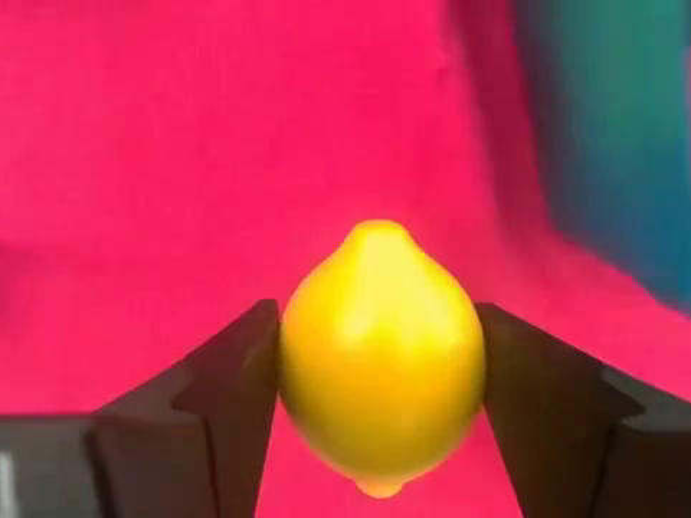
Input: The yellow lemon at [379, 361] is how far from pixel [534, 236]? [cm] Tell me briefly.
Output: The distance from pixel [534, 236] to the yellow lemon at [379, 361] is 9.5 centimetres.
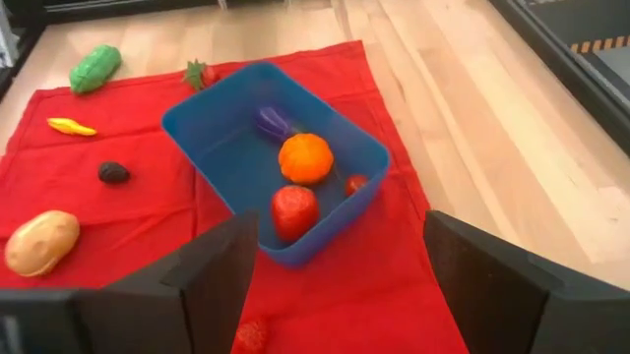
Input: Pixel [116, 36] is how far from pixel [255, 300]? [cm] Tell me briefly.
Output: The distance from pixel [255, 300] to pixel [116, 36] is 48.3 centimetres.
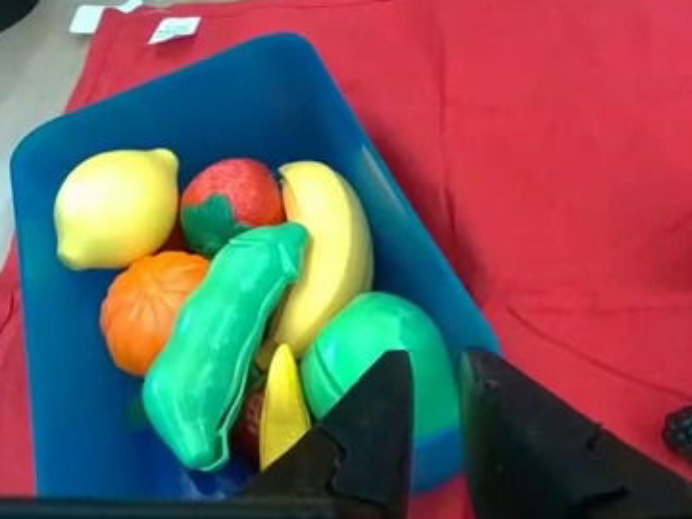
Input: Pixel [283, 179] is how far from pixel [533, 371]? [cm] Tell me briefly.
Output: The distance from pixel [533, 371] to pixel [283, 179] is 13.0 centimetres.
